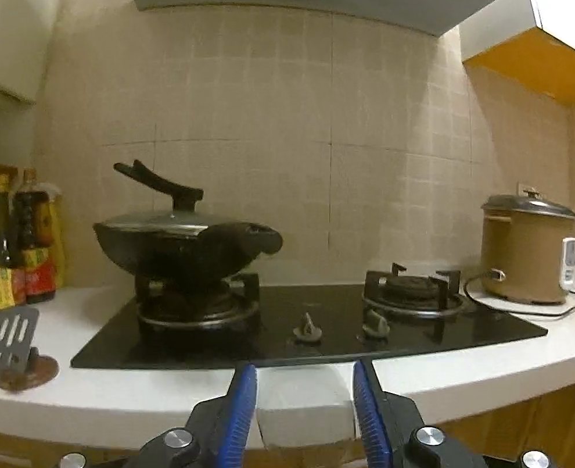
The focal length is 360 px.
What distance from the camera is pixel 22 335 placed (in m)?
0.310

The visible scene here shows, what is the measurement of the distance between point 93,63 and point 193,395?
0.897m

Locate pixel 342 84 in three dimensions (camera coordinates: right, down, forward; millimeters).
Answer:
(143, -407, 899)

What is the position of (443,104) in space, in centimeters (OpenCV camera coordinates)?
(45.4, -39.8, 94.7)

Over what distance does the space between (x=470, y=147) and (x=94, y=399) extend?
1099mm

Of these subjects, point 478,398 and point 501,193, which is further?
point 501,193

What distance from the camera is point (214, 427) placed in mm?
83

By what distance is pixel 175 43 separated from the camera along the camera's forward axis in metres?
0.821

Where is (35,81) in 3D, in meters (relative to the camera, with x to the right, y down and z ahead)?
(-0.678, -0.439, 0.724)

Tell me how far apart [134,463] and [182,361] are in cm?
35.7

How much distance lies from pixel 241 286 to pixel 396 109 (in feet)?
2.150

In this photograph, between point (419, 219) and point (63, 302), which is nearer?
point (63, 302)

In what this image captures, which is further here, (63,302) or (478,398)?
(63,302)

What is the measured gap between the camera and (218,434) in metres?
0.079

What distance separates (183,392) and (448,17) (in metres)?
1.075

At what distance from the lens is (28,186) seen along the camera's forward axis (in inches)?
24.99

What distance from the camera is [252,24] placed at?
849 mm

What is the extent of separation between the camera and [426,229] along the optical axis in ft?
3.161

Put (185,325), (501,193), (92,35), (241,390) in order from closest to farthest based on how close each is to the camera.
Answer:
1. (241,390)
2. (185,325)
3. (92,35)
4. (501,193)

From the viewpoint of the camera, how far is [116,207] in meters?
0.829

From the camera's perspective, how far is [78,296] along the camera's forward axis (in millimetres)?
704

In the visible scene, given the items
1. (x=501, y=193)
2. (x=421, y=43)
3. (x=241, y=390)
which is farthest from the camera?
(x=501, y=193)

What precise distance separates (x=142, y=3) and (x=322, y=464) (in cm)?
105.5
